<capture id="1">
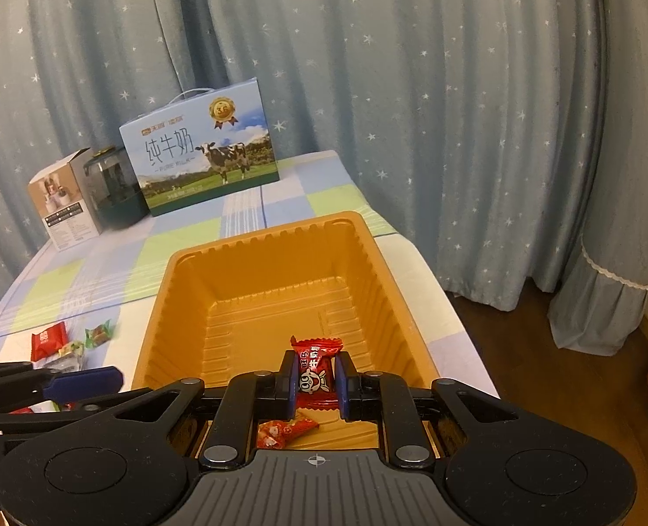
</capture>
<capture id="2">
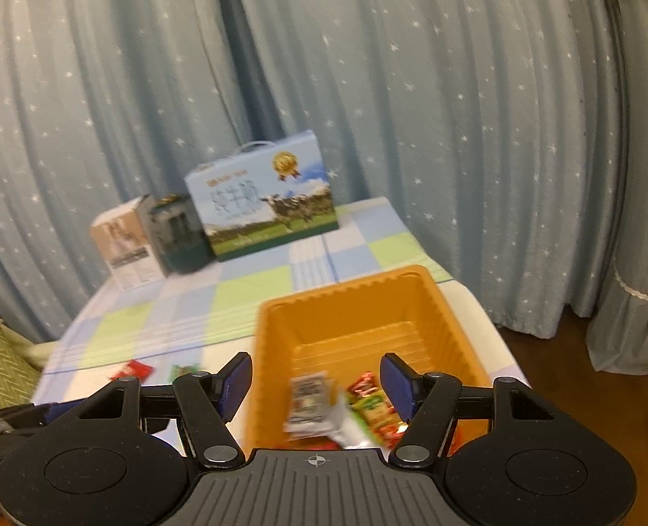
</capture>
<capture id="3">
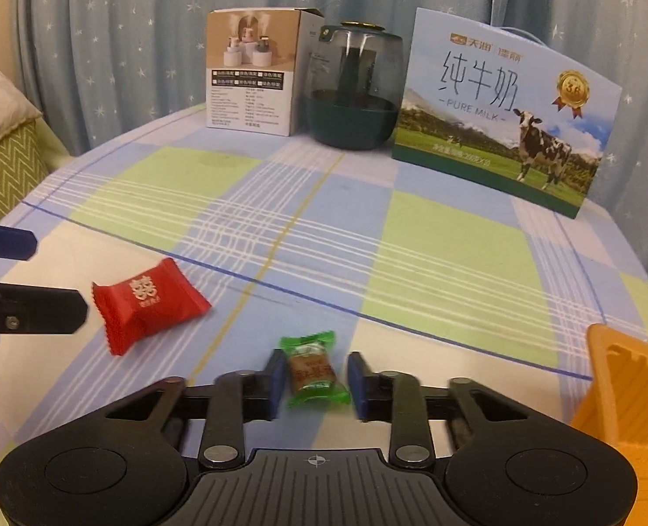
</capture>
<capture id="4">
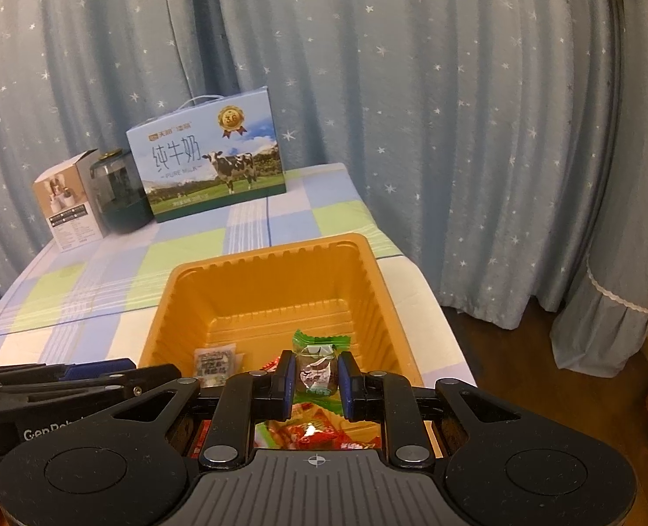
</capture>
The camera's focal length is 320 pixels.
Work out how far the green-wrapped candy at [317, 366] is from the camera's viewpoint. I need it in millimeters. It's 135 mm away.
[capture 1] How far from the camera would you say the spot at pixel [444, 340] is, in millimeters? Approximately 281 mm.
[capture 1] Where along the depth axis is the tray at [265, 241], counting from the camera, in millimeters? Estimated at 350 mm.
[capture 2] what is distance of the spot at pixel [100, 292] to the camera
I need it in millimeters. It's roughly 739 mm from the lens.
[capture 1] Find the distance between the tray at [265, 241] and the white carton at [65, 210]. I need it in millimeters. The distance is about 539 mm.
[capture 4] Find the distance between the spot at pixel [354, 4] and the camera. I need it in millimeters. The camera is 587 mm from the spot at pixel [354, 4].
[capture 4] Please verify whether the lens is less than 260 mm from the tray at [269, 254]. No.
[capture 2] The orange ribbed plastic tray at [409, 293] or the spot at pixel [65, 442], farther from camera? The orange ribbed plastic tray at [409, 293] is more distant.
